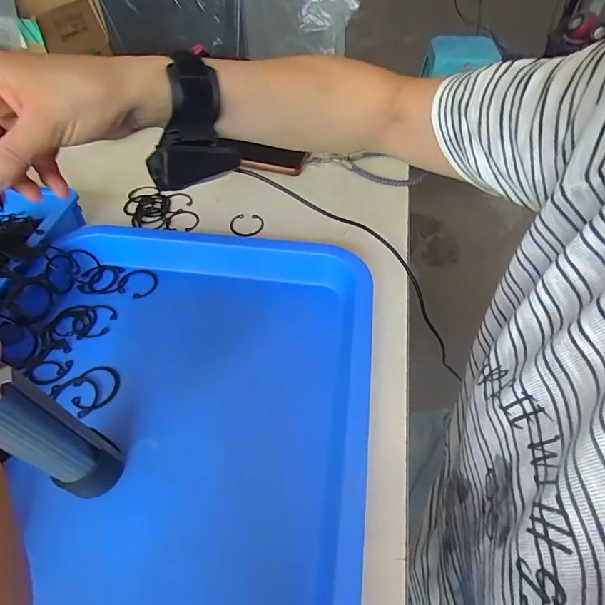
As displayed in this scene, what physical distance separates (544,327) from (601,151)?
0.099 m

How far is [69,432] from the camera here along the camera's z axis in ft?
0.757

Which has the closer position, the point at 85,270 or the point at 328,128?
the point at 328,128

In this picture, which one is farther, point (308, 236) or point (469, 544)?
point (308, 236)

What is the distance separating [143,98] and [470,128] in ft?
0.740

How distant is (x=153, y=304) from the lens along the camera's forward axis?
374 mm

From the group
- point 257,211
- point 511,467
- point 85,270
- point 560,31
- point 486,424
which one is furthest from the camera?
point 560,31

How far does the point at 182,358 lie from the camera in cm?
34.9

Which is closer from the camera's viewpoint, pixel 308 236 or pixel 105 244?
pixel 105 244

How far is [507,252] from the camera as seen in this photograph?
1.492m

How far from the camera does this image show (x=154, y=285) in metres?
0.388

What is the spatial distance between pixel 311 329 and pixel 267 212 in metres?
0.165

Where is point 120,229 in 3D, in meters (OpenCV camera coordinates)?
(-0.178, -0.072, 0.394)

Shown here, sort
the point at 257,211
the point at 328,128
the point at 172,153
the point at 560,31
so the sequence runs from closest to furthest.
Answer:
1. the point at 172,153
2. the point at 328,128
3. the point at 257,211
4. the point at 560,31

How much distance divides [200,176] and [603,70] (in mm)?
262

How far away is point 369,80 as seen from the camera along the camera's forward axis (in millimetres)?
332

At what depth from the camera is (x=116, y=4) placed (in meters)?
0.739

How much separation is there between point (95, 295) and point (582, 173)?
0.388 metres

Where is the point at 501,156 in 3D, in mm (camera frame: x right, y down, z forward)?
(138, -102, 279)

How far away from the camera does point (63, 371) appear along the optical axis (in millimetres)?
329

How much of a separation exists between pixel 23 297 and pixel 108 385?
0.104 metres

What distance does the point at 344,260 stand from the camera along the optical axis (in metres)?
0.361

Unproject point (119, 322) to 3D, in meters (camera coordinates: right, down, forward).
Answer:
(-0.162, 0.017, 0.359)
